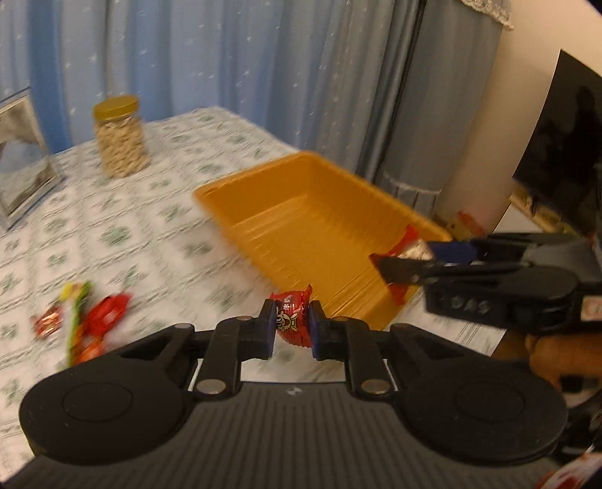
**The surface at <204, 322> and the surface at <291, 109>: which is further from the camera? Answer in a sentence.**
The surface at <291, 109> is further.

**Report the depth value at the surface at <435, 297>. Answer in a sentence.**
I'd say 128 millimeters.

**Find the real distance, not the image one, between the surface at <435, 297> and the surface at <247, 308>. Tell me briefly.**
About 210 millimeters, straight-line.

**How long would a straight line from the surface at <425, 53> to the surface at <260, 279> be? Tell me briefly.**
approx 1184 millimeters

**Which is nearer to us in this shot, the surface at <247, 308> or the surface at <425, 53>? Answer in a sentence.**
The surface at <247, 308> is nearer.

